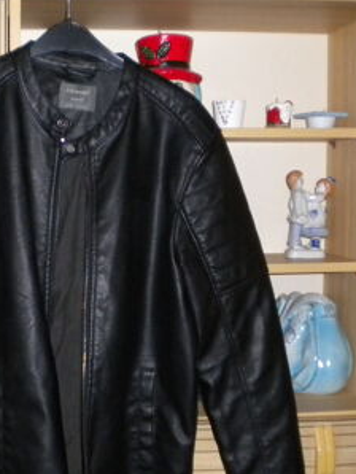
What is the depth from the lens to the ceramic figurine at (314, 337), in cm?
156.0
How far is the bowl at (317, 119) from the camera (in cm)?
150.0
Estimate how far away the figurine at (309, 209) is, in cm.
157.0
